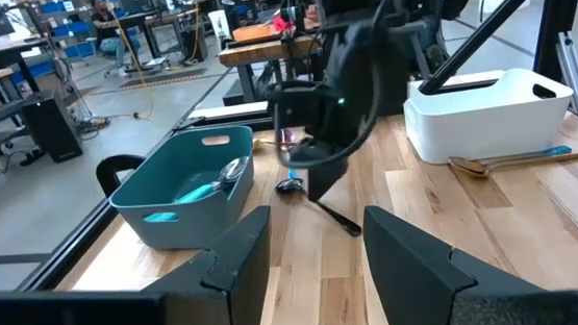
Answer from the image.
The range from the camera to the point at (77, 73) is 529 cm.
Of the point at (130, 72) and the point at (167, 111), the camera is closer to the point at (167, 111).
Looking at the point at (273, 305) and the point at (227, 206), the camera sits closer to the point at (273, 305).
